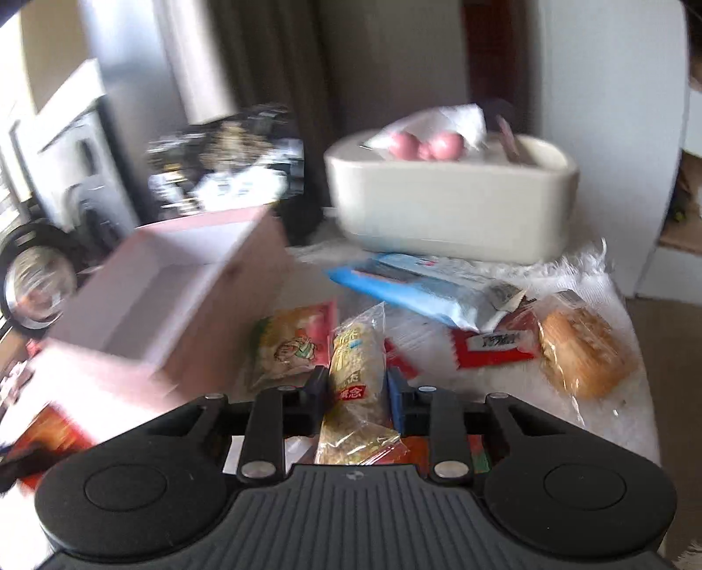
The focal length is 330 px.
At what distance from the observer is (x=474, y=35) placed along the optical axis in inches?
28.19

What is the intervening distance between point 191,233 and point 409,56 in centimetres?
58.0

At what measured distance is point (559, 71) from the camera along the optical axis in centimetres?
53.9

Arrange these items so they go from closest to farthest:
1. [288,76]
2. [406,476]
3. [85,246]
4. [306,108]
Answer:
[406,476]
[288,76]
[306,108]
[85,246]

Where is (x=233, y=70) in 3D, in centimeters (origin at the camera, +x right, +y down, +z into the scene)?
(-16.8, -31.1, 34.8)

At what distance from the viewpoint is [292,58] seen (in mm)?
470

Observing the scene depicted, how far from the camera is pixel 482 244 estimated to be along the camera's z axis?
0.28 m

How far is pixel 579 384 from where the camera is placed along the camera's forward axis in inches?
6.28

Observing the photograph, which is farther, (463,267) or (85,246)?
(85,246)

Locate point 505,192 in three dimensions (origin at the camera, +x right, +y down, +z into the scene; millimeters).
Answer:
(122, -85, 237)

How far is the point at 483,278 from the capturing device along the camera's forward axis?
251 mm

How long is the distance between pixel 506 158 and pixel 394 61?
0.51 metres

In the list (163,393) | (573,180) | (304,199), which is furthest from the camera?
(304,199)

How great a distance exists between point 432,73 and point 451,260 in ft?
1.76

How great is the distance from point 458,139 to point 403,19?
1.732 feet

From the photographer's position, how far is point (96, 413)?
0.22 meters

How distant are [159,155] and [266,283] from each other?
25.9 cm

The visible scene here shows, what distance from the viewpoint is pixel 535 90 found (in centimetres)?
65.0

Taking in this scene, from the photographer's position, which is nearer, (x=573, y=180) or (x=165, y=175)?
(x=573, y=180)

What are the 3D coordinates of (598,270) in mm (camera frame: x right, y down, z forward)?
(232, -26, 249)

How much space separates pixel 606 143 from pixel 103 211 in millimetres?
1412

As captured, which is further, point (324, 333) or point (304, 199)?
point (304, 199)

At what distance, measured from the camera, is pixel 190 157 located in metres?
0.34
